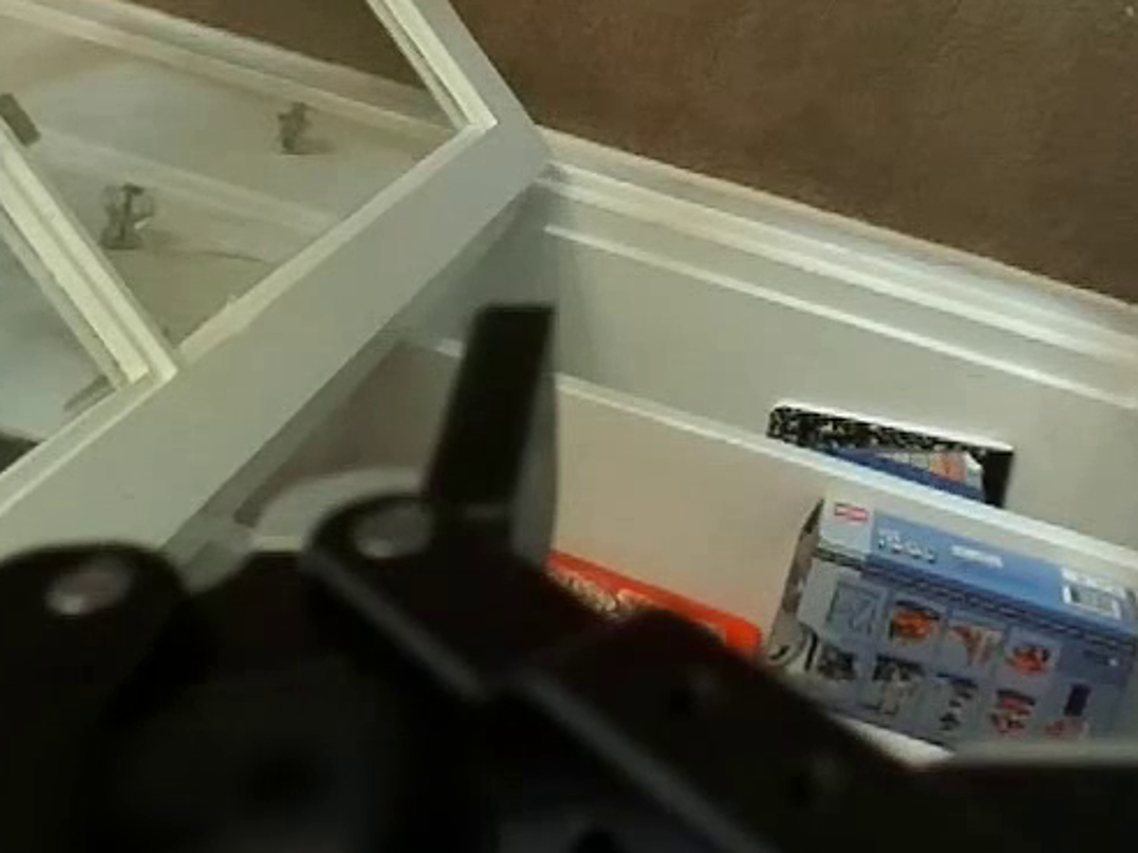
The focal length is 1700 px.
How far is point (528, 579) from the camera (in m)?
0.11
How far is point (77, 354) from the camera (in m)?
0.71
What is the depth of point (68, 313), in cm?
71.5
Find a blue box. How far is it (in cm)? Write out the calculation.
Location: (961, 613)
Edges: (787, 588), (1136, 698)
Size in pixels = √((1136 - 787)² + (698 - 588)²) = 366 px
True size ≈ 20.8 cm
Distance from the camera = focal length × true size / size in pixels = 1700 × 20.8 / 366 = 96.6 cm
